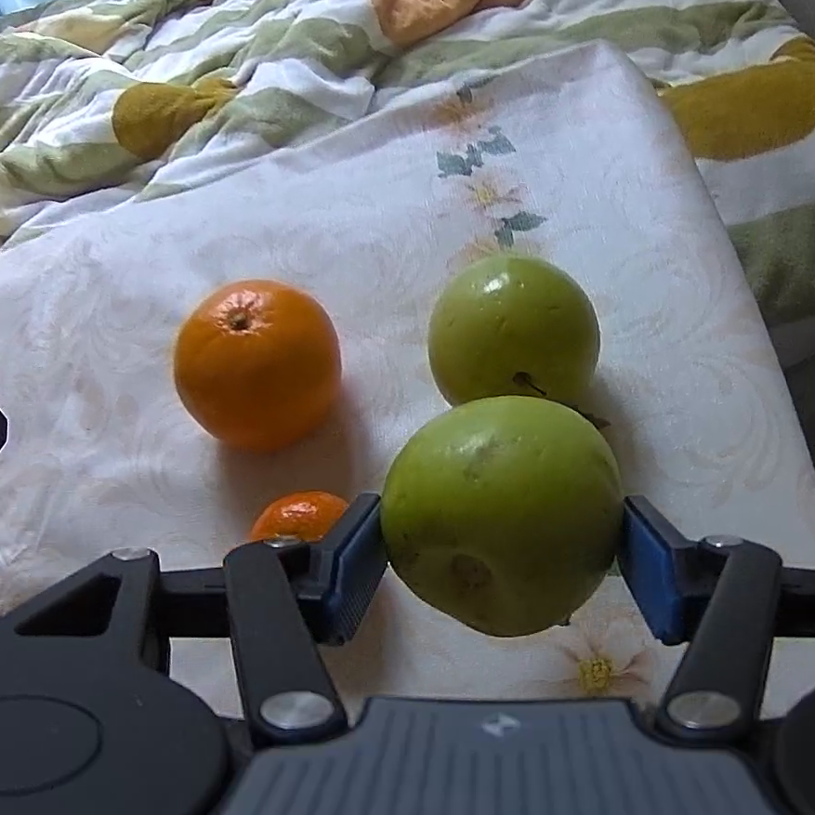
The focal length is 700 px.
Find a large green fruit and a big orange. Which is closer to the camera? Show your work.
Large green fruit: pixel (501, 506), depth ≈ 11.8 cm
Big orange: pixel (258, 350), depth ≈ 20.2 cm
Comparison: 11.8 < 20.2
Closer: large green fruit
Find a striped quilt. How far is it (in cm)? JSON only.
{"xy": [202, 53], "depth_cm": 77.1}
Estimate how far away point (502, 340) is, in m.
0.197
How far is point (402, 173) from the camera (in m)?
0.307
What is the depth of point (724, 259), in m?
0.238
